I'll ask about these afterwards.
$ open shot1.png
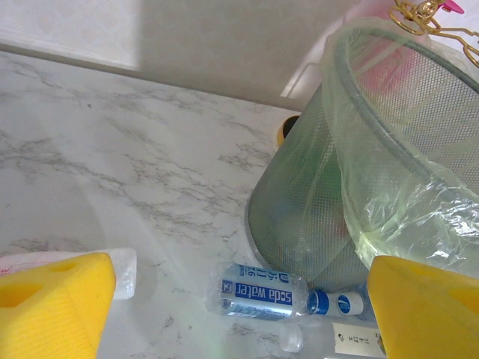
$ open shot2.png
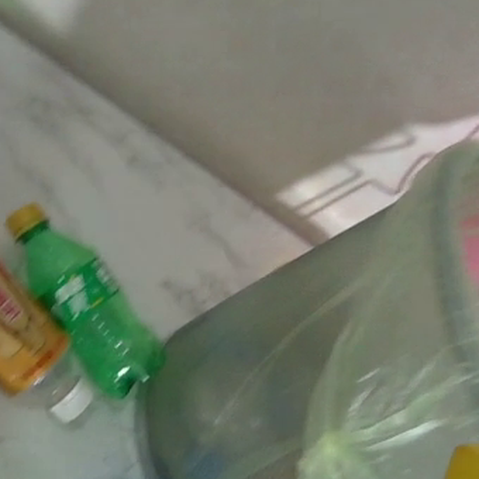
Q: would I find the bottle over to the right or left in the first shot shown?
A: right
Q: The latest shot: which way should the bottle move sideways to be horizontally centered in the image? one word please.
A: right
